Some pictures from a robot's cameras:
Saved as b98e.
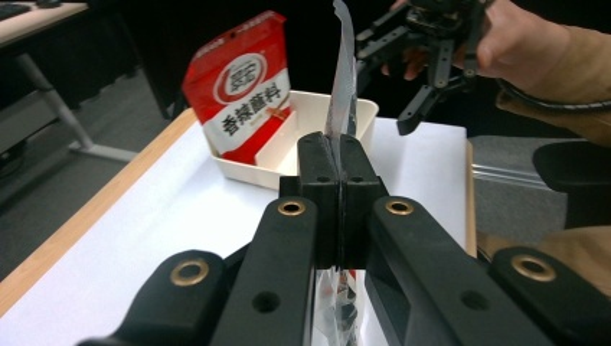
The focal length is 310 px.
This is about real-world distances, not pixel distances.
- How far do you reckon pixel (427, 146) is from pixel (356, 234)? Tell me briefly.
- The distance from pixel (427, 146) to pixel (356, 234) is 463 mm.
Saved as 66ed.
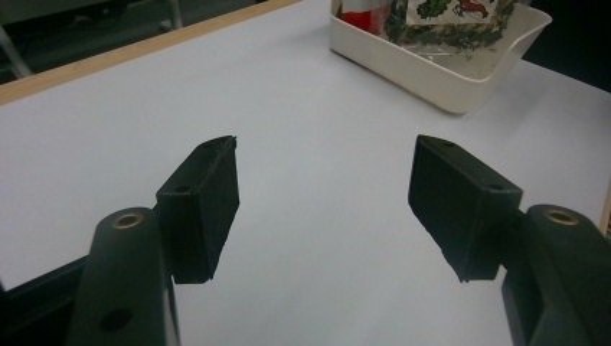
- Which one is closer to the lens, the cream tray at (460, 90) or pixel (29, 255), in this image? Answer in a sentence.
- Checking the cream tray at (460, 90) against pixel (29, 255), the one with less depth is pixel (29, 255).
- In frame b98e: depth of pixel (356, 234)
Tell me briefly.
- The range from the camera to pixel (356, 234) is 89 mm.
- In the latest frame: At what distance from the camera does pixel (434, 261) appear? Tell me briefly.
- Measured from the camera, pixel (434, 261) is 240 mm away.
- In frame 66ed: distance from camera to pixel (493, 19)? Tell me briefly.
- The distance between the lens and pixel (493, 19) is 361 mm.
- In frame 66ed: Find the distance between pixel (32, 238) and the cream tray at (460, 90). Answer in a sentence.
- The cream tray at (460, 90) lies at a distance from pixel (32, 238) of about 406 mm.
